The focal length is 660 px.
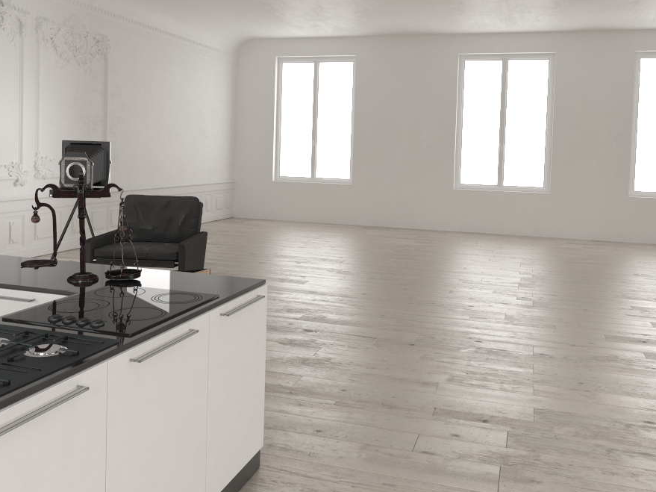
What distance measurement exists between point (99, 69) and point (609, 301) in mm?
7470

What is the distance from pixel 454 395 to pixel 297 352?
4.20ft

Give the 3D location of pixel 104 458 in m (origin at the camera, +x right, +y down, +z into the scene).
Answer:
(-0.65, 0.61, 1.98)

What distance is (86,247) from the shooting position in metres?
6.23

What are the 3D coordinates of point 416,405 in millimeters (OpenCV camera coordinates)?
(525, 938, 4023)

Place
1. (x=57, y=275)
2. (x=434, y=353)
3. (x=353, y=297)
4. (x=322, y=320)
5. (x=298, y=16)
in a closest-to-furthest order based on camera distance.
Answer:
(x=57, y=275) → (x=434, y=353) → (x=322, y=320) → (x=353, y=297) → (x=298, y=16)

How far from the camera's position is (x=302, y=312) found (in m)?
6.16

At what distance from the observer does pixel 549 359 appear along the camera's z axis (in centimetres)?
499

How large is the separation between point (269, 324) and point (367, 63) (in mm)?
8568

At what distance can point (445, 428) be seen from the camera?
3.72 m

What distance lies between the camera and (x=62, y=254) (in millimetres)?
8846

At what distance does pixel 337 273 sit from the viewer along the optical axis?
26.7 ft

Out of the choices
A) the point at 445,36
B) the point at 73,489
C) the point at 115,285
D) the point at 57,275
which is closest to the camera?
the point at 73,489

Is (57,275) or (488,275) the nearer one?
(57,275)

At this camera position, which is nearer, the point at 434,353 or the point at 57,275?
the point at 57,275

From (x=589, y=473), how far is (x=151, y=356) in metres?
2.25

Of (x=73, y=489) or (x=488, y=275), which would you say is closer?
(x=73, y=489)

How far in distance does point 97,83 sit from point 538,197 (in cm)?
804

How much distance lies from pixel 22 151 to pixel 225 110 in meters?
5.84

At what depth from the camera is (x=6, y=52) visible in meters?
7.77

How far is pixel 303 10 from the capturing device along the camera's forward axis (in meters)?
10.7

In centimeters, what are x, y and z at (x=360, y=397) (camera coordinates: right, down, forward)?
(20, 91, 412)

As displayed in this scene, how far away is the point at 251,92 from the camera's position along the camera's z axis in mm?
13814
